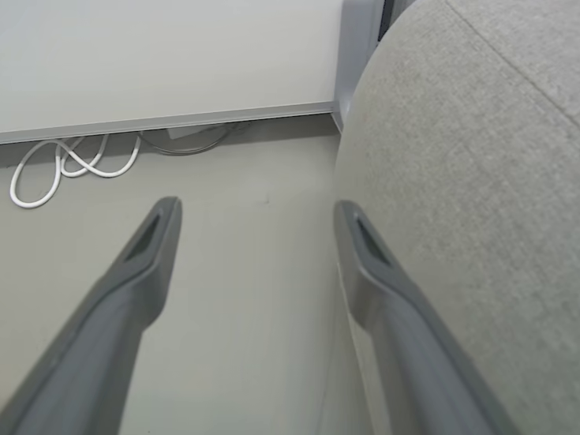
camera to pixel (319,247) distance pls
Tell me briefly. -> The range from the camera to pixel (319,247) is 20.0 in.
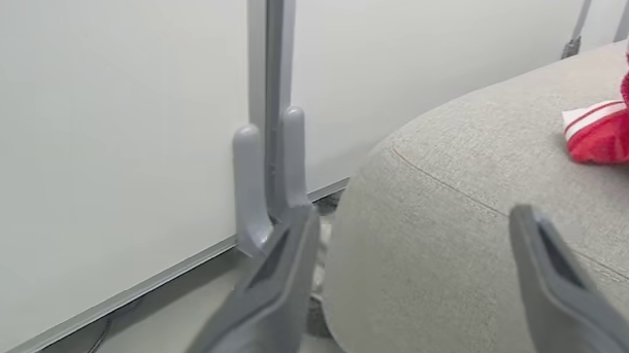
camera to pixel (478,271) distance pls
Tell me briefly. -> The range from the camera to pixel (478,271) is 14.2 in.
